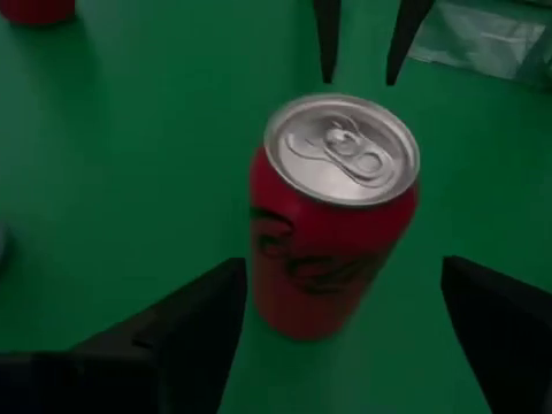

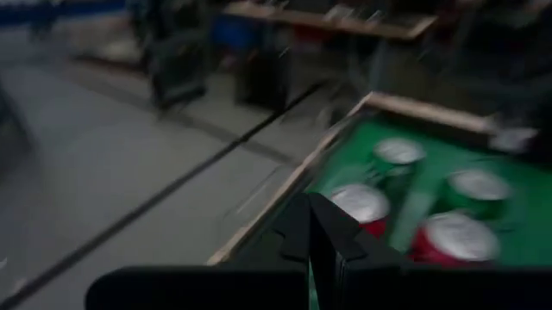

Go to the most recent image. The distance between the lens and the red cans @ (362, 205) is 28 cm.
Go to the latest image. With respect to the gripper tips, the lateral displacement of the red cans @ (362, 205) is 8 cm to the right.
